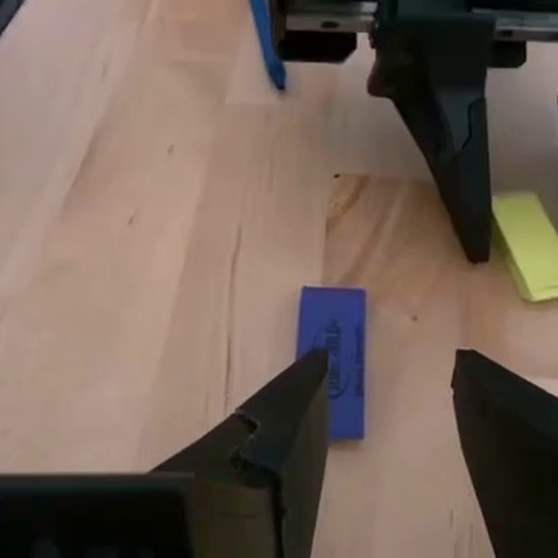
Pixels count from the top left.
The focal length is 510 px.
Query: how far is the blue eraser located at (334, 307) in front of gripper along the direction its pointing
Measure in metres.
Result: 0.047 m in the pointing direction.
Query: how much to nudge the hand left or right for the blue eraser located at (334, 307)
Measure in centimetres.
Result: Close to 1.5 cm left.
